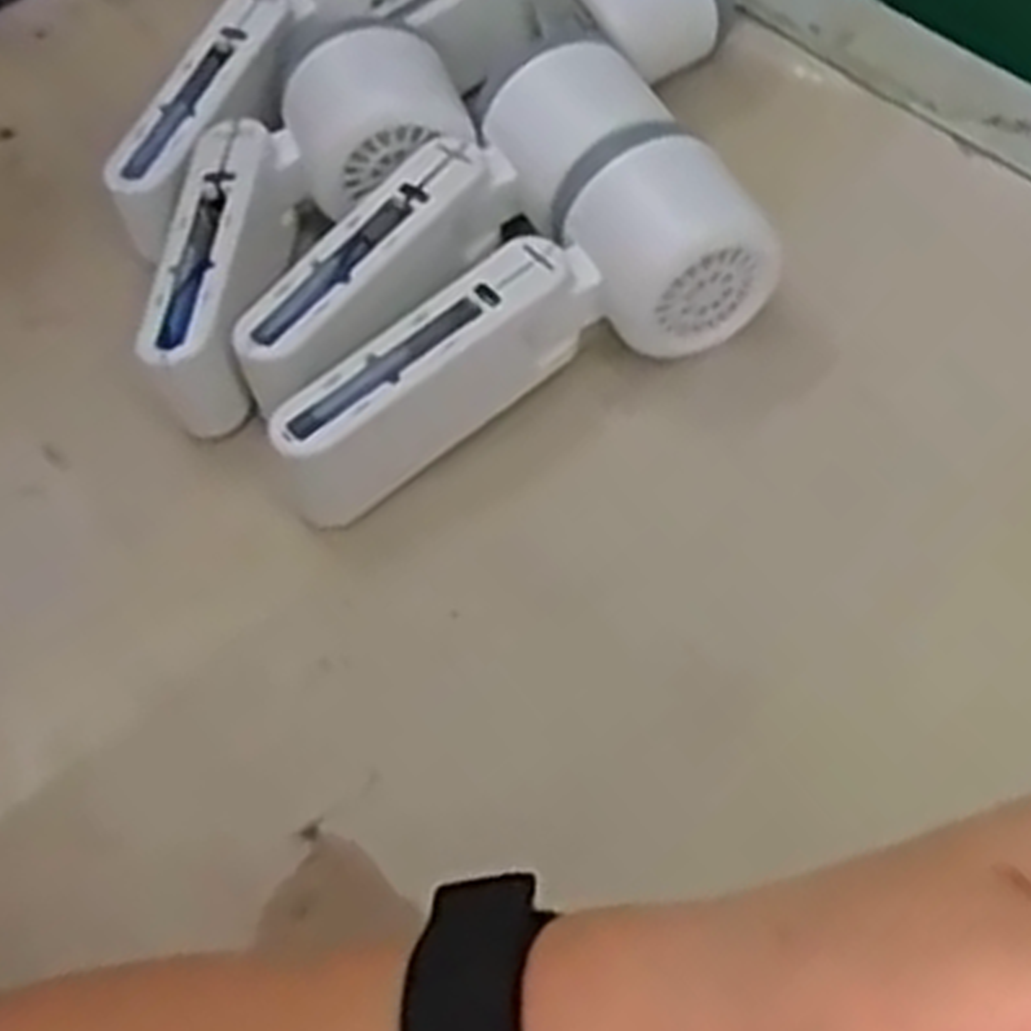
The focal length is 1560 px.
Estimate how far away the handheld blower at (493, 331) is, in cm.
48.7
